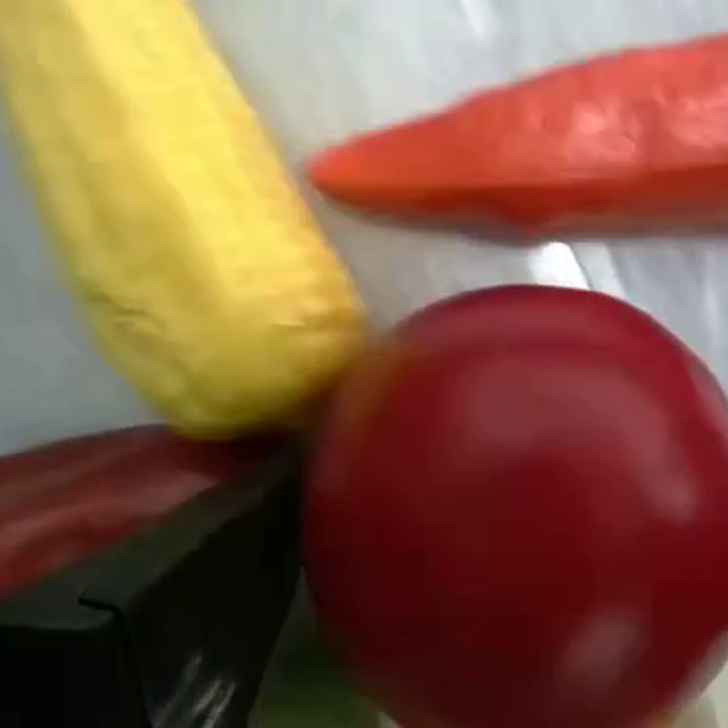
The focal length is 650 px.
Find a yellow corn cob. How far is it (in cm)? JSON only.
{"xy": [174, 223], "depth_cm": 10.3}
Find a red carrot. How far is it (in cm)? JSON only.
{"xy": [720, 132], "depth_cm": 11.6}
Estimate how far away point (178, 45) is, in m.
0.109
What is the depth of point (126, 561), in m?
0.068
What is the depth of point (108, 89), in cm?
10.7
